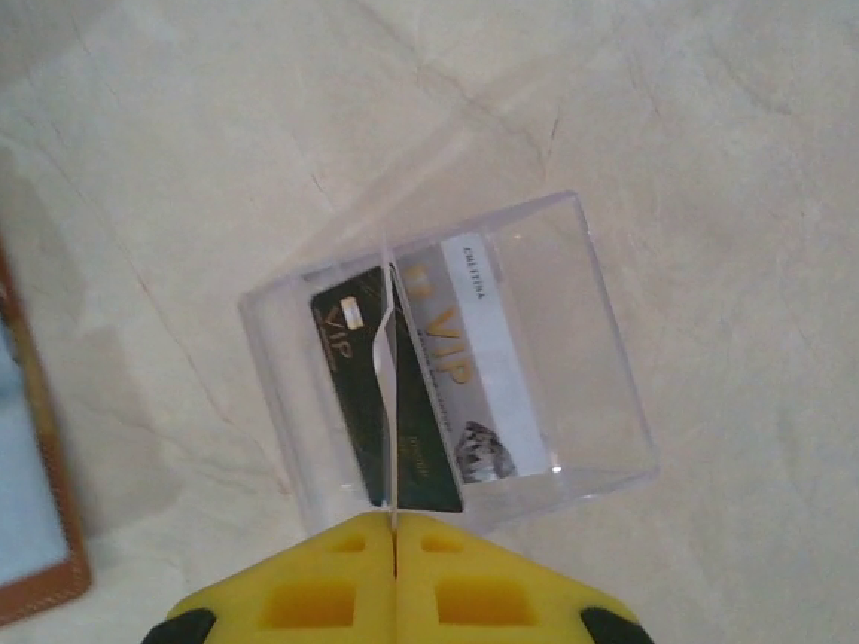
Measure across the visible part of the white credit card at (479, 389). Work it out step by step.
Real size ≈ 8.4 cm
Endpoints: (437, 245), (505, 476)
Size in pixels = √((505 - 437)² + (476 - 245)²) = 241 px
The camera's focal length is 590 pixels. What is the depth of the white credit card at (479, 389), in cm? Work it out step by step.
Depth = focal length × real size / size in pixels = 590 × 8.4 / 241 = 20.6 cm
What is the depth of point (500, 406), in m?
0.202
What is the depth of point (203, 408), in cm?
22.6
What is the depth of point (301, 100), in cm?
24.5
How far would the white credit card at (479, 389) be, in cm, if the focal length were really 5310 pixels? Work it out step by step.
Depth = focal length × real size / size in pixels = 5310 × 8.4 / 241 = 185.1 cm
